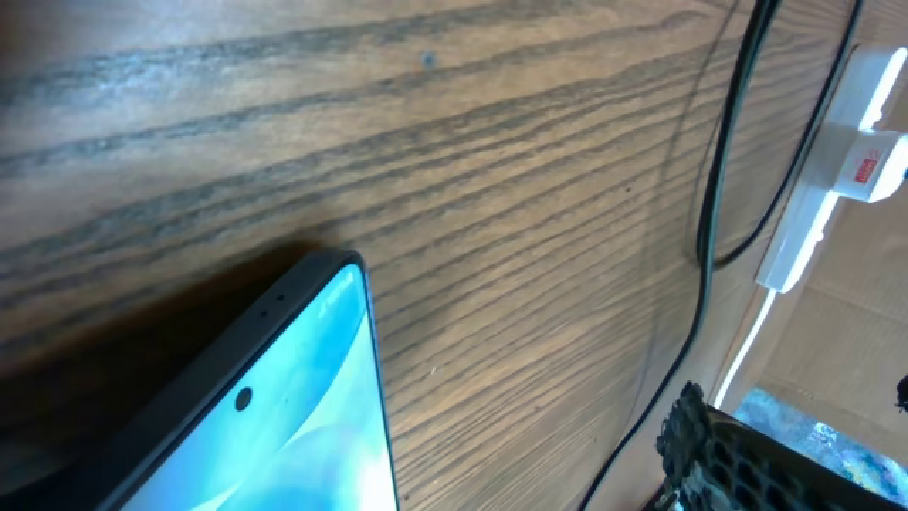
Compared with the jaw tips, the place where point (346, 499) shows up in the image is lower.
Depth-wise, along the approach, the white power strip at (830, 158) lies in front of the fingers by 11.3 inches.
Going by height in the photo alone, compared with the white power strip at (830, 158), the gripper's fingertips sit lower.
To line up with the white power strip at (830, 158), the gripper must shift right.
